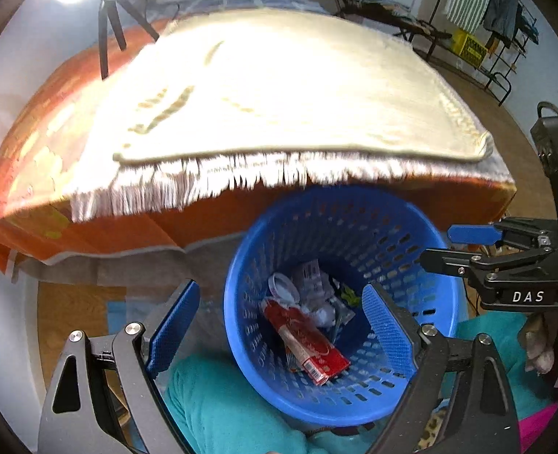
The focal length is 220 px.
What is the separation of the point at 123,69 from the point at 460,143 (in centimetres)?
50.3

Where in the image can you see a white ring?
[281, 285]

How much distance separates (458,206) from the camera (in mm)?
249

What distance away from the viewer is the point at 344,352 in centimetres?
32.0

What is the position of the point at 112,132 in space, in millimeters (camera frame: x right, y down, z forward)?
(-161, -89, 158)

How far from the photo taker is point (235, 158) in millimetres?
155

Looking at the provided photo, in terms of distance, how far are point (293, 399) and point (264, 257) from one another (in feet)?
0.51

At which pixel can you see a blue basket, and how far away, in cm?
(384, 388), 16.9 cm

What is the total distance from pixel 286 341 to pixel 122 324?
0.34 metres

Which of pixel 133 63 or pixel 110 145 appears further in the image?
pixel 133 63

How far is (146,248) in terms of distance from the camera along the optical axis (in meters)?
0.28

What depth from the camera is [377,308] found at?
0.09 m

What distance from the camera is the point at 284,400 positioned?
0.13 metres

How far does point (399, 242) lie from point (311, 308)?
0.18 m

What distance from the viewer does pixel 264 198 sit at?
20.1 cm

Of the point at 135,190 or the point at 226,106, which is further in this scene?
the point at 226,106

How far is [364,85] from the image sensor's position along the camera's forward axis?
21.5cm

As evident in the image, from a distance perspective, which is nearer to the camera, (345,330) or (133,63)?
(133,63)

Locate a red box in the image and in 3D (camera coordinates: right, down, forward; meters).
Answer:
[306, 342], at (0.036, 0.147, 0.259)

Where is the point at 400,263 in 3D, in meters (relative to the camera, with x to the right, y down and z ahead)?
(0.163, 0.049, 0.266)
